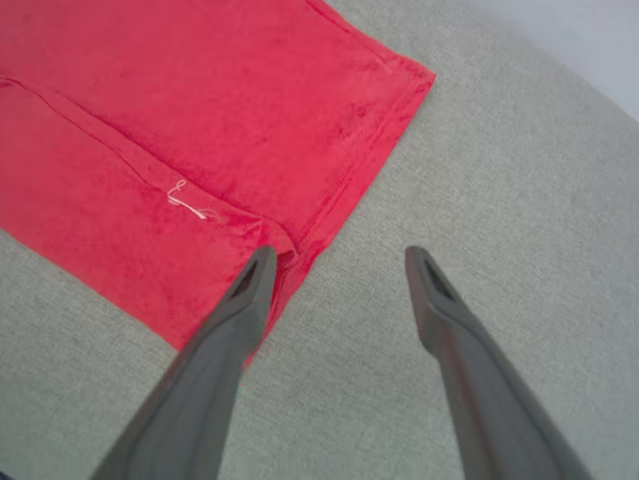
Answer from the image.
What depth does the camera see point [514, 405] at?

Estimated at 59mm.

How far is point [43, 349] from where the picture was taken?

The camera is 190mm from point [43, 349].

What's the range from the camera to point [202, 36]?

225mm from the camera.

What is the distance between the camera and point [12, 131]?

196mm from the camera.

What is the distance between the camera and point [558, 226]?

Depth: 251mm.

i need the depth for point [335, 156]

Estimated at 222mm.

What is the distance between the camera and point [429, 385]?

Roughly 213mm from the viewpoint.

